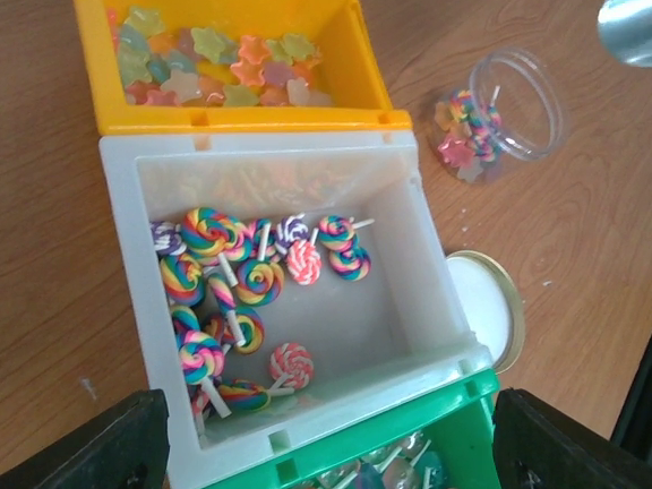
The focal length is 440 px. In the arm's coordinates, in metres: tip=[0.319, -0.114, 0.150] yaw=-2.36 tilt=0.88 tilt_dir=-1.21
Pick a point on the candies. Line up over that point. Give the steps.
Candies: at (243, 291)
Spot straight below the gripper: (235, 418)
Gap right in the image ≈ 0.012 m
Gap up in the image ≈ 0.062 m
Image right, in the arm's axes = (cos(yaw), sin(yaw)) = (cos(-2.36), sin(-2.36)) = (-0.710, -0.704)
Image up, in the arm's axes = (-sin(yaw), cos(yaw)) = (0.704, -0.710)
Move = gap right × image right + gap up × image up = 0.012 × (-0.710, -0.704) + 0.062 × (0.704, -0.710) = (0.035, -0.052) m
New position = tip + move = (0.319, -0.114) + (0.035, -0.052) = (0.354, -0.166) m
Distance to move = √(0.035² + (-0.052)²) = 0.063 m
Lined up before moving (within 0.02 m)? 0.063 ≥ 0.02, so no
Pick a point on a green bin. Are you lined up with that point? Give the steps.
Green bin: at (469, 439)
Spot straight below the gripper: (235, 418)
Gap right in the image ≈ 0.139 m
Gap up in the image ≈ -0.011 m
Image right, in the arm's axes = (cos(yaw), sin(yaw)) = (cos(-2.36), sin(-2.36)) = (-0.710, -0.704)
Image up, in the arm's axes = (-sin(yaw), cos(yaw)) = (0.704, -0.710)
Move = gap right × image right + gap up × image up = 0.139 × (-0.710, -0.704) + (-0.011) × (0.704, -0.710) = (-0.106, -0.090) m
New position = tip + move = (0.319, -0.114) + (-0.106, -0.090) = (0.213, -0.204) m
Distance to move = √((-0.106)² + (-0.090)²) = 0.139 m
Lined up (within 0.02 m)? 0.139 ≥ 0.02, so no
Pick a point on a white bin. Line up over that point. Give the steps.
White bin: at (389, 314)
Spot straight below the gripper: (235, 418)
Gap right in the image ≈ 0.108 m
Gap up in the image ≈ 0.062 m
Image right, in the arm's axes = (cos(yaw), sin(yaw)) = (cos(-2.36), sin(-2.36)) = (-0.710, -0.704)
Image up, in the arm's axes = (-sin(yaw), cos(yaw)) = (0.704, -0.710)
Move = gap right × image right + gap up × image up = 0.108 × (-0.710, -0.704) + 0.062 × (0.704, -0.710) = (-0.033, -0.120) m
New position = tip + move = (0.319, -0.114) + (-0.033, -0.120) = (0.286, -0.234) m
Distance to move = √((-0.033)² + (-0.120)²) = 0.124 m
Lined up before moving (within 0.02 m)? 0.124 ≥ 0.02, so no
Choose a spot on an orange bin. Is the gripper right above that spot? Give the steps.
Orange bin: at (243, 118)
Spot straight below the gripper: (235, 418)
Gap right in the image ≈ -0.011 m
Gap up in the image ≈ 0.114 m
Image right, in the arm's axes = (cos(yaw), sin(yaw)) = (cos(-2.36), sin(-2.36)) = (-0.710, -0.704)
Image up, in the arm's axes = (-sin(yaw), cos(yaw)) = (0.704, -0.710)
Move = gap right × image right + gap up × image up = -0.011 × (-0.710, -0.704) + 0.114 × (0.704, -0.710) = (0.088, -0.073) m
New position = tip + move = (0.319, -0.114) + (0.088, -0.073) = (0.407, -0.187) m
Distance to move = √(0.088² + (-0.073)²) = 0.114 m
Lined up (within 0.02 m)? 0.114 ≥ 0.02, so no
